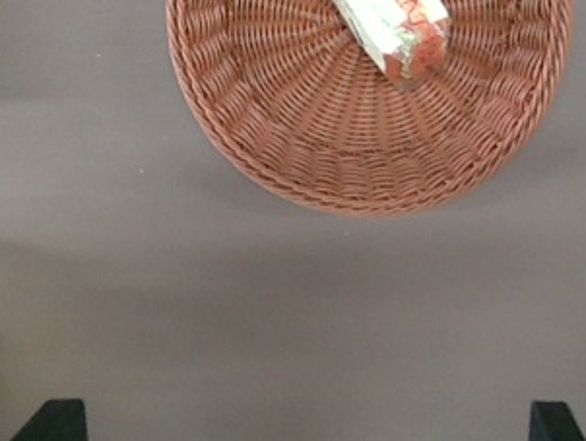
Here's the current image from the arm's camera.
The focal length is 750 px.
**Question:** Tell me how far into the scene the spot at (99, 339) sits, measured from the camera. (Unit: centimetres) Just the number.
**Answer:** 69.7

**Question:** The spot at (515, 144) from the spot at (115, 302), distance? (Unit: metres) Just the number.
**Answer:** 0.370

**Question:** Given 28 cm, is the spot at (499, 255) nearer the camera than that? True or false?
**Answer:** False

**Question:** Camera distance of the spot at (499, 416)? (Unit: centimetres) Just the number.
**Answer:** 67.9

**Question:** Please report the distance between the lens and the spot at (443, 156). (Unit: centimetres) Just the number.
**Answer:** 58.2

